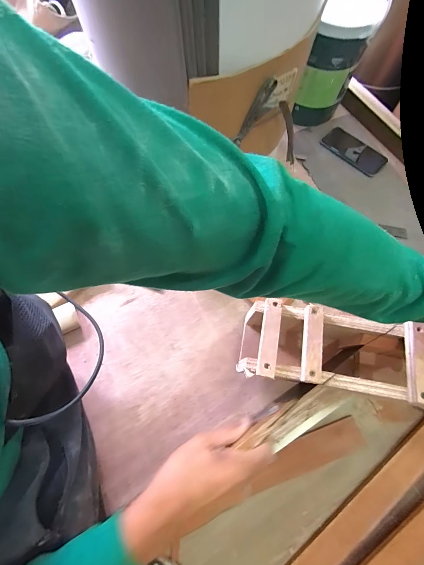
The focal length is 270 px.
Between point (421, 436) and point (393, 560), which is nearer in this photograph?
point (393, 560)

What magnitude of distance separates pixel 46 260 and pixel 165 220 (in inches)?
2.14

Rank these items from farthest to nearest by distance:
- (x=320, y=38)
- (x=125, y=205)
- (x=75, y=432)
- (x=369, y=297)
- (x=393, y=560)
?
1. (x=393, y=560)
2. (x=320, y=38)
3. (x=75, y=432)
4. (x=369, y=297)
5. (x=125, y=205)

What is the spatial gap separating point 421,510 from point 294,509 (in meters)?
0.302

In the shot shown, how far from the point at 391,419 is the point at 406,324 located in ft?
1.964

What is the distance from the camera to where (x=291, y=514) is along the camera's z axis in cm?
71.4

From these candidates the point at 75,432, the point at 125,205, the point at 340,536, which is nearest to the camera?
the point at 125,205

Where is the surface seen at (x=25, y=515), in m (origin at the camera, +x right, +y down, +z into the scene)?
(-0.192, 0.241, 0.278)

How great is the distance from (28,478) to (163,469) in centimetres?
14.8

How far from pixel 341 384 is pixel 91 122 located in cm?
38.0

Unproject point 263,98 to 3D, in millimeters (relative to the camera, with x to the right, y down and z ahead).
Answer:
(76, -274, 400)

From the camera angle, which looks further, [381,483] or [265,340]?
[381,483]

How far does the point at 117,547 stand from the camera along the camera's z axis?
25.9 centimetres

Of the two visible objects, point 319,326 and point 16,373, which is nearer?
point 16,373

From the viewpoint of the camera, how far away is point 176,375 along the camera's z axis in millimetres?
503

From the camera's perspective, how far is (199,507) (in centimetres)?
28.3

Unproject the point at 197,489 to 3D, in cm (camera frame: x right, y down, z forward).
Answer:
(-1.5, 21.9, 28.4)

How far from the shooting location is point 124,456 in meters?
0.458

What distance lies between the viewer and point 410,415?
77.3 centimetres

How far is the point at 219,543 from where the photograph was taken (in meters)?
0.708

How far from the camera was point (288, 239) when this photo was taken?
0.193 meters

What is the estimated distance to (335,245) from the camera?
0.199m

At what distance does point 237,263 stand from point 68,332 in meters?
0.459
